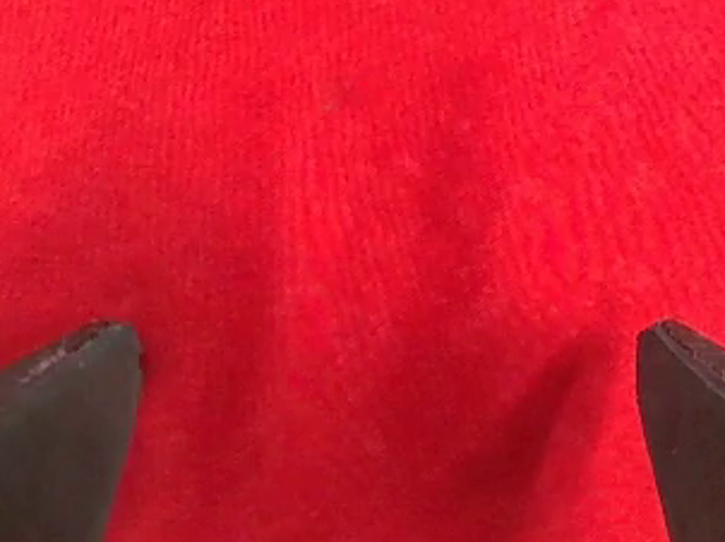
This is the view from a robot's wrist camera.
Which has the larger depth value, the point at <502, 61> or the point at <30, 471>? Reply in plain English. Of the point at <502, 61> and the point at <30, 471>, the one farther from the camera is the point at <502, 61>.
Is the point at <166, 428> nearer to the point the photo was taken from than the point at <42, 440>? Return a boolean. False
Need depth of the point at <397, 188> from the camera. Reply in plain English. The depth of the point at <397, 188> is 157 millimetres.
